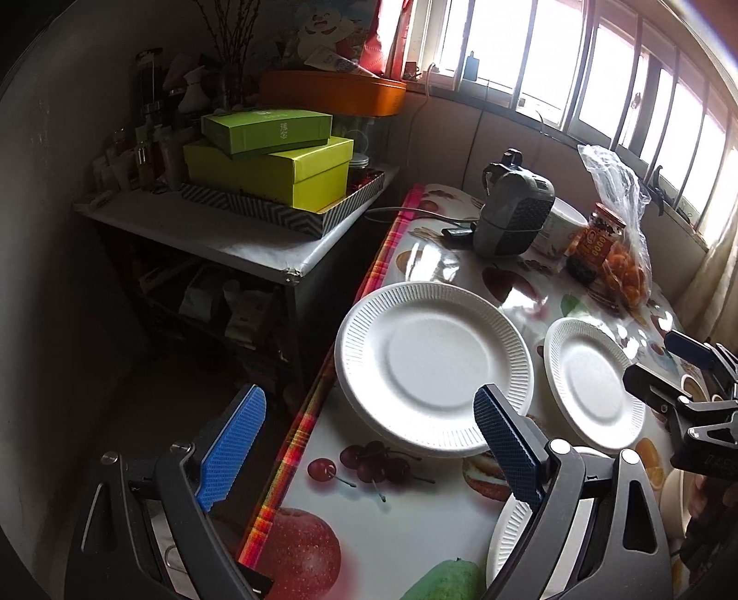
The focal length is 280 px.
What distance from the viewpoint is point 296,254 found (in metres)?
0.336

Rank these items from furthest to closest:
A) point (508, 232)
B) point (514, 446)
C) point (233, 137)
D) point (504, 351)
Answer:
1. point (508, 232)
2. point (233, 137)
3. point (504, 351)
4. point (514, 446)

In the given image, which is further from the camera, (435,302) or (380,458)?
(435,302)

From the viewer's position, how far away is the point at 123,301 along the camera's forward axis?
25.68 inches

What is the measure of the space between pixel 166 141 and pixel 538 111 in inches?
32.34

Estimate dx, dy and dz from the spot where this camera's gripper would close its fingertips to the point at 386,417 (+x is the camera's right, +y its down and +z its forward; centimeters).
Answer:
(1.4, 4.1, 5.9)

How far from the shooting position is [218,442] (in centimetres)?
7.2

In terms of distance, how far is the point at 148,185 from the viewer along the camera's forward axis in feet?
1.488

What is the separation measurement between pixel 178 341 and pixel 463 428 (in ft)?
2.818

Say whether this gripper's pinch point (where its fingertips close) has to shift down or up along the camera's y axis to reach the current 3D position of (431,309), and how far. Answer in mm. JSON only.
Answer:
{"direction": "up", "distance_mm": 35}

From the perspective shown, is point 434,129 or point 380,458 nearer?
point 380,458

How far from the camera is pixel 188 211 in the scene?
39.7 cm

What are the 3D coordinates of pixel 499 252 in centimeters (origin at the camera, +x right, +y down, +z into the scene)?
(18.2, -7.9, 35.4)

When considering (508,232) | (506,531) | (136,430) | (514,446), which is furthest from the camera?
(136,430)

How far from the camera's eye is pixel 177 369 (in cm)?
83.4

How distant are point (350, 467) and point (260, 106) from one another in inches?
24.88

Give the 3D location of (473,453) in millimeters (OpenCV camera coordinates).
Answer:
(75, 101, 172)

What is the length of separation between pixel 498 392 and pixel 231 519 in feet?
2.707

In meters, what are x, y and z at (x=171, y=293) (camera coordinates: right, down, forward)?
(-0.498, -0.042, 0.600)

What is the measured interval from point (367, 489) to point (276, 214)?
1.135 ft

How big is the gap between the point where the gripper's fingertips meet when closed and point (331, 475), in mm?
89

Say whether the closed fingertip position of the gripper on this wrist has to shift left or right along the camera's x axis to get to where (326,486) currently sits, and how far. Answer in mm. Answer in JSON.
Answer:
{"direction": "left", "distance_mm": 27}

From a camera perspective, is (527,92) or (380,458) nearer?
(380,458)

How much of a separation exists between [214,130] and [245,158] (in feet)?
0.338

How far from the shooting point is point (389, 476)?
17.2 centimetres

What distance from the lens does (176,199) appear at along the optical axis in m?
0.429

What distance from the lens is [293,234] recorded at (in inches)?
14.35
